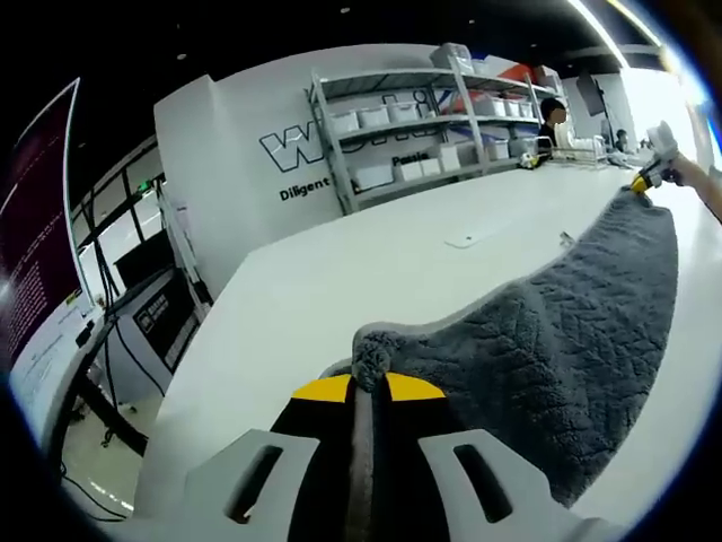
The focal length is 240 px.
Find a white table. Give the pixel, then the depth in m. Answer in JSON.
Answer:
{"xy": [372, 254], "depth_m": 0.423}

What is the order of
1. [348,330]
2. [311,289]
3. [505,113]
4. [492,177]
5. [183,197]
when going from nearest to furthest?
[348,330]
[311,289]
[492,177]
[183,197]
[505,113]

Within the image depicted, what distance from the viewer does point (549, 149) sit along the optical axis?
3.177 ft

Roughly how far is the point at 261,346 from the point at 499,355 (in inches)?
9.74

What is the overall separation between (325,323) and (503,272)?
0.214 meters

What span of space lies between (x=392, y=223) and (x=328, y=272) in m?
0.265

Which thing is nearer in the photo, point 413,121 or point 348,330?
point 348,330

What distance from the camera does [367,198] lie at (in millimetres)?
2097

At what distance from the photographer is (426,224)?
0.506 m

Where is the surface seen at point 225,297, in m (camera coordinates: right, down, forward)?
(-0.311, 0.060, 0.460)

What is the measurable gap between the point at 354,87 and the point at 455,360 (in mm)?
2633

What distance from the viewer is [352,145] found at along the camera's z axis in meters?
2.357

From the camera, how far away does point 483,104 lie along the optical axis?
2233 millimetres

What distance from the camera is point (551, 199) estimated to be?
1.437 ft

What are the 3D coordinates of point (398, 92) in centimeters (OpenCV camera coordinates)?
(39.8, -217.0, 230.2)

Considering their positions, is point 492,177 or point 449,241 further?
point 492,177

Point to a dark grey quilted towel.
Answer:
(564, 329)

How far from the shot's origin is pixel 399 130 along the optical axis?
2430 millimetres

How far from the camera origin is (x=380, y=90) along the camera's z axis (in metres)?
2.221
